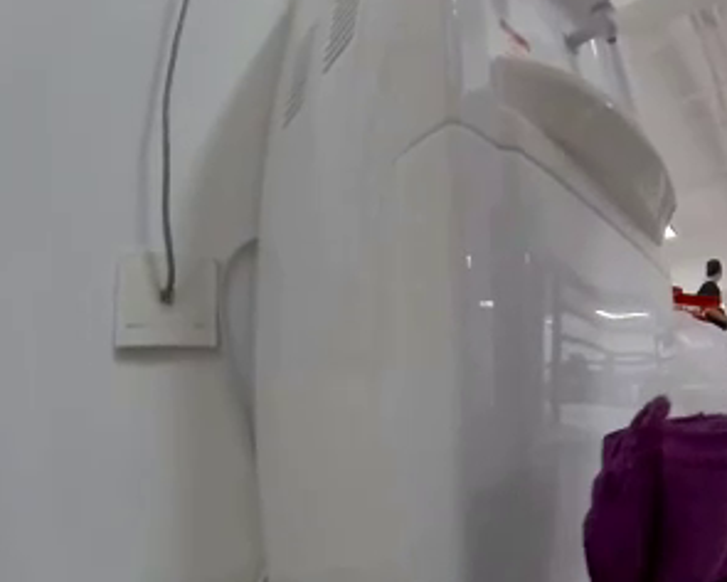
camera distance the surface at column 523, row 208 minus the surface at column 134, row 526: -110 mm
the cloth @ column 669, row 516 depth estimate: 72 mm
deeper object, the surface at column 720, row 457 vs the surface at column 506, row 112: the surface at column 506, row 112
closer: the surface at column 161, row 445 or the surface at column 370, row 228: the surface at column 370, row 228
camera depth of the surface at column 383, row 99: 206 mm
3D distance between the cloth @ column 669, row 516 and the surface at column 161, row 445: 363 mm
